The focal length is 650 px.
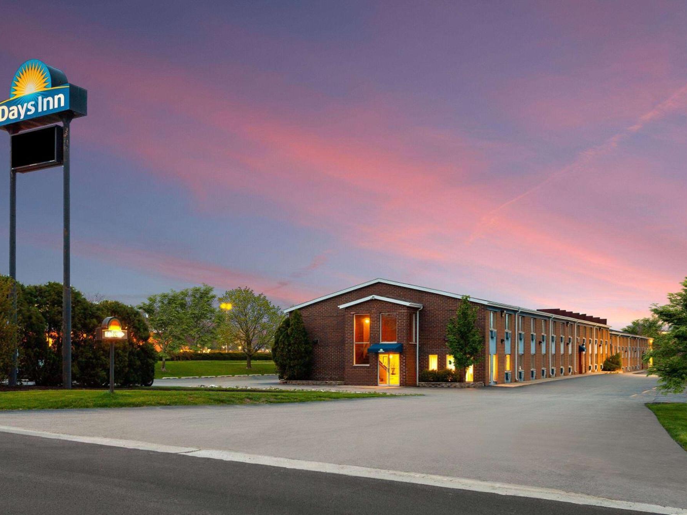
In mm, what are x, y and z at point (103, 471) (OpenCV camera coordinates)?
(-3436, 3071, 9286)

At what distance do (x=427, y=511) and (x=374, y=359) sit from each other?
37.0 meters

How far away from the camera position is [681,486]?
9340 millimetres

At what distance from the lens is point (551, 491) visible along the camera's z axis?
8.65 meters

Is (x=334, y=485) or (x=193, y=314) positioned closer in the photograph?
(x=334, y=485)

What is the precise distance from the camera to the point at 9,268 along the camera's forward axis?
28422 millimetres

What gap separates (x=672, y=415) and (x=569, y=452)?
1159 cm

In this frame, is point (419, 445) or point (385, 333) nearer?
point (419, 445)

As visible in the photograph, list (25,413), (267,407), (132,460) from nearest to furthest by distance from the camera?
(132,460) → (25,413) → (267,407)

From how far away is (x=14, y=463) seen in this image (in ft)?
32.1

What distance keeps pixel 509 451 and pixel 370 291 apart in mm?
35621

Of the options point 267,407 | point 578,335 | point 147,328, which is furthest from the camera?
point 578,335

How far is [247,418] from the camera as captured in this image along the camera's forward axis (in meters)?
17.3

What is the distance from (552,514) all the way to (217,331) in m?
72.1

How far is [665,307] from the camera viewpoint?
2199cm

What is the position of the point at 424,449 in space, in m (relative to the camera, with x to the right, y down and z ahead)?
(1.51, 3.59, 12.25)

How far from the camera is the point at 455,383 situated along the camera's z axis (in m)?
42.5

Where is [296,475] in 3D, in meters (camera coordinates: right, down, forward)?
(-0.68, 3.12, 9.35)

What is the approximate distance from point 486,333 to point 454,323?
9.41ft

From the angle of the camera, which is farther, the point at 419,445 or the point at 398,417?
the point at 398,417

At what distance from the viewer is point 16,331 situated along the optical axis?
26773 mm

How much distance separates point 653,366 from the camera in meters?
21.9

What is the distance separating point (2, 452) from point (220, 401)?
11941 mm
